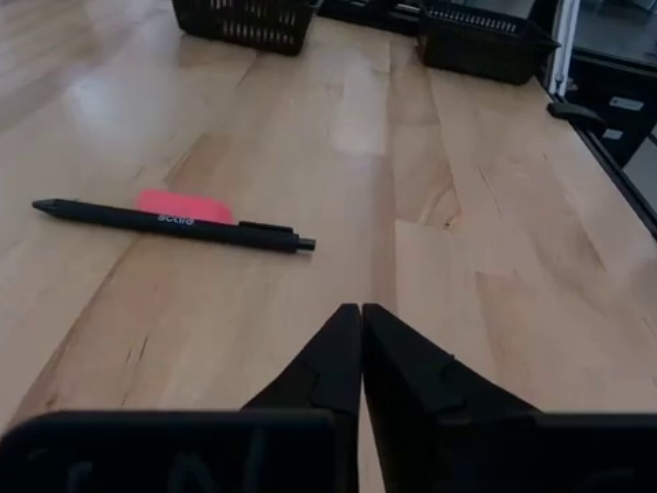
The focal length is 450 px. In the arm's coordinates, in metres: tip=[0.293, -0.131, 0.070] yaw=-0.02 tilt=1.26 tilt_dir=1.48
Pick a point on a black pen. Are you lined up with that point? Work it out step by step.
Black pen: at (256, 234)
Spot straight below the gripper: (304, 474)
Error right in the picture ≈ -0.033 m
Error up in the picture ≈ 0.116 m
Picture right, in the arm's axes = (cos(yaw), sin(yaw)) = (cos(-0.02), sin(-0.02)) = (1.000, -0.020)
Picture up, in the arm's axes = (-sin(yaw), cos(yaw)) = (0.020, 1.000)
Move = error right × picture right + error up × picture up = -0.033 × (1.000, -0.020) + 0.116 × (0.020, 1.000) = (-0.031, 0.117) m
New position = tip + move = (0.293, -0.131) + (-0.031, 0.117) = (0.262, -0.014) m
Length of the move = √((-0.031)² + 0.117²) = 0.121 m
Lined up (within 0.02 m)? 0.121 ≥ 0.02, so no
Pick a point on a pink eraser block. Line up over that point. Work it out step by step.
Pink eraser block: at (155, 200)
Spot straight below the gripper: (304, 474)
Error right in the picture ≈ -0.091 m
Error up in the picture ≈ 0.132 m
Picture right, in the arm's axes = (cos(yaw), sin(yaw)) = (cos(-0.02), sin(-0.02)) = (1.000, -0.020)
Picture up, in the arm's axes = (-sin(yaw), cos(yaw)) = (0.020, 1.000)
Move = error right × picture right + error up × picture up = -0.091 × (1.000, -0.020) + 0.132 × (0.020, 1.000) = (-0.088, 0.134) m
New position = tip + move = (0.293, -0.131) + (-0.088, 0.134) = (0.205, 0.003) m
Length of the move = √((-0.088)² + 0.134²) = 0.160 m
Already lined up (within 0.02 m)? 0.160 ≥ 0.02, so no
